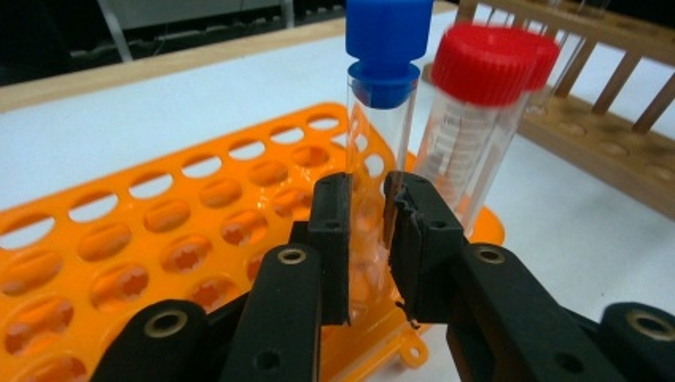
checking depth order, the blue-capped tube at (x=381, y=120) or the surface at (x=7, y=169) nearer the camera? blue-capped tube at (x=381, y=120)
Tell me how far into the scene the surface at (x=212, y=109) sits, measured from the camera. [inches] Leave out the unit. 11.1
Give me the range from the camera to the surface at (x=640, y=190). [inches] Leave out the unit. 8.6
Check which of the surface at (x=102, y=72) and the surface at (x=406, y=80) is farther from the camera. surface at (x=102, y=72)
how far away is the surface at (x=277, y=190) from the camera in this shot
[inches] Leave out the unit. 5.9
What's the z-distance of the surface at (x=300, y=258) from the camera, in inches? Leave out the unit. 2.8
